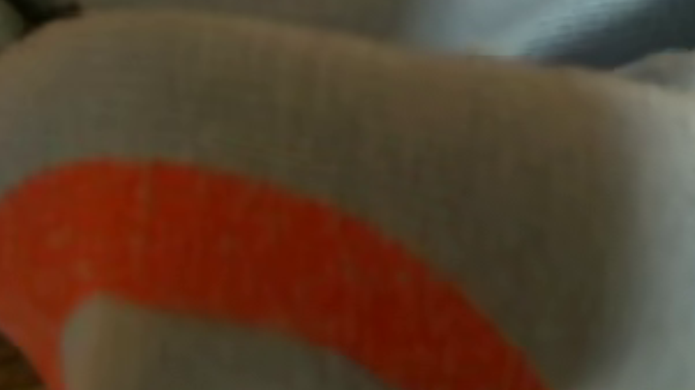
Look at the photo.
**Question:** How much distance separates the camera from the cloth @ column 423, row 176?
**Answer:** 5.4 centimetres

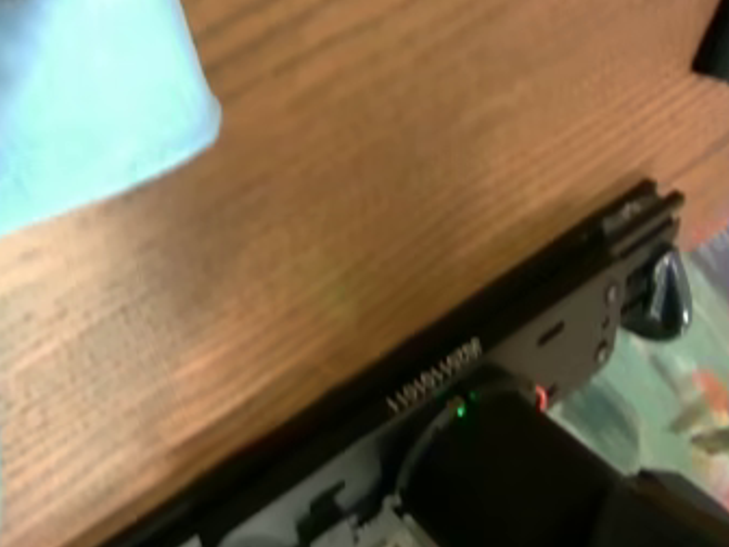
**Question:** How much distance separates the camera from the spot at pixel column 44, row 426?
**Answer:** 19.1 centimetres

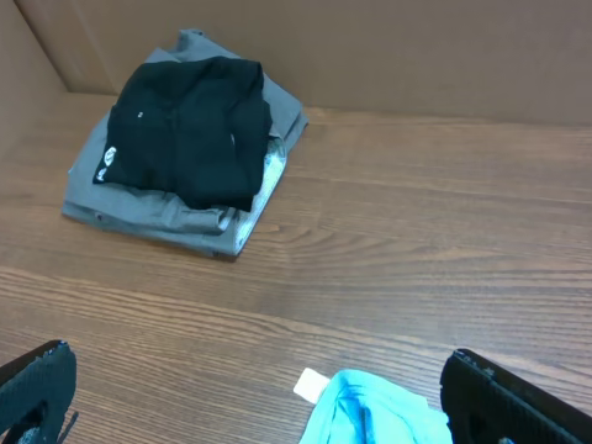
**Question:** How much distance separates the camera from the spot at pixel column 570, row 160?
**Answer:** 56.2 centimetres

